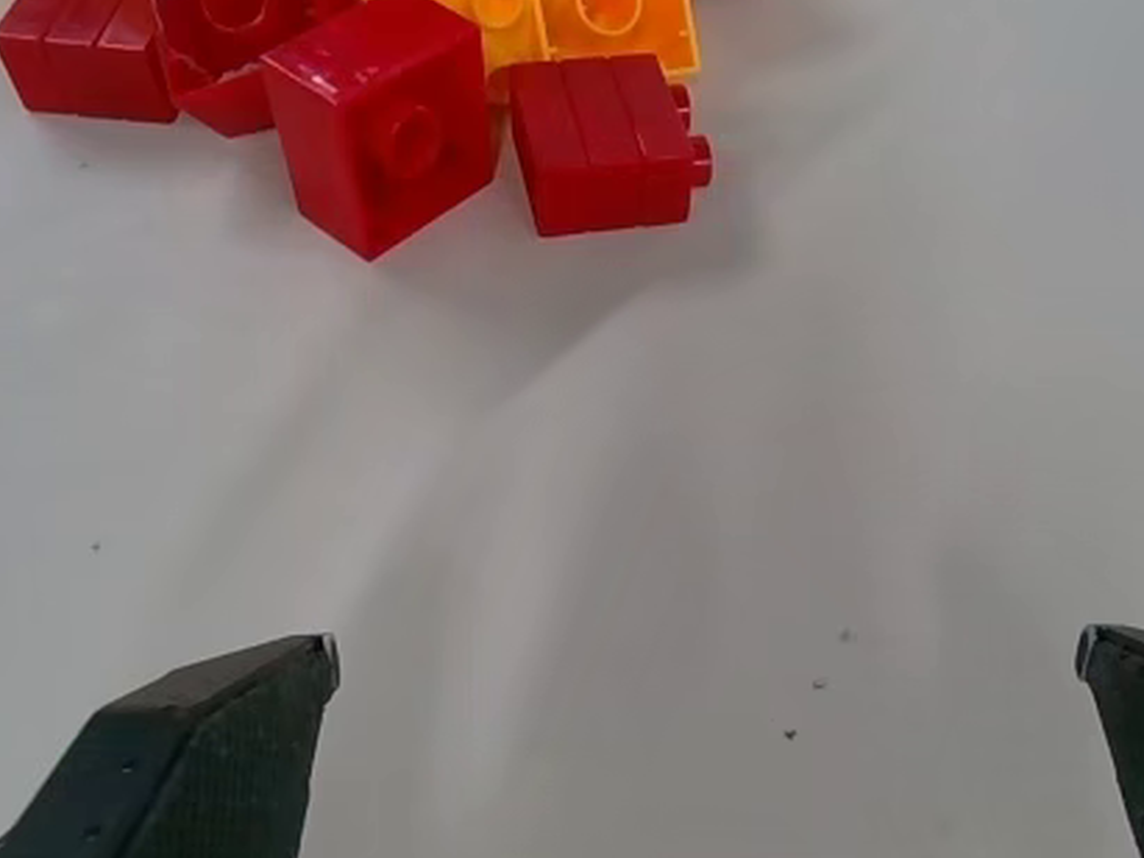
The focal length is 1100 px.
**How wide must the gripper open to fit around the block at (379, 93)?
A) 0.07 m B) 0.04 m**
B

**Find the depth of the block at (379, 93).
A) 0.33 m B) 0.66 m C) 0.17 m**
C

